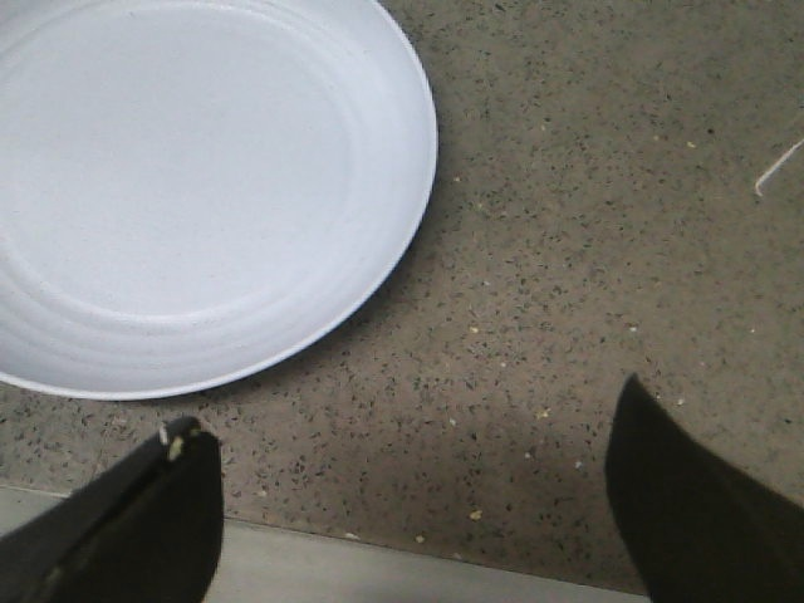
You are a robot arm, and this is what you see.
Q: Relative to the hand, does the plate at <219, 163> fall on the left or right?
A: I'm going with left.
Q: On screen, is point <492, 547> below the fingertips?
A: Yes.
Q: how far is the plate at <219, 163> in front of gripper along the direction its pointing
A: I'd say 181 mm.
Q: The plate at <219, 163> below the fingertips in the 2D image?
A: No.
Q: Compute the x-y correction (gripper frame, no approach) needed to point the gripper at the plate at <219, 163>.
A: Move the gripper 84 mm to the left and 25 mm up.
